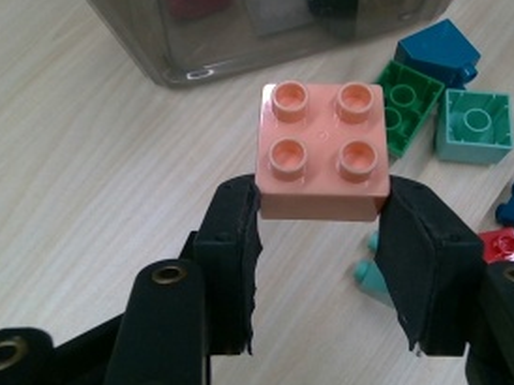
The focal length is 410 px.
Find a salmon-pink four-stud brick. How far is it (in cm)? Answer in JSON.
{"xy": [323, 149], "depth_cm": 10.1}
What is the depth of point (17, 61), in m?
0.266
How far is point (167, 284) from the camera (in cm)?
6.9
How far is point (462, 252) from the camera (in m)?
0.073
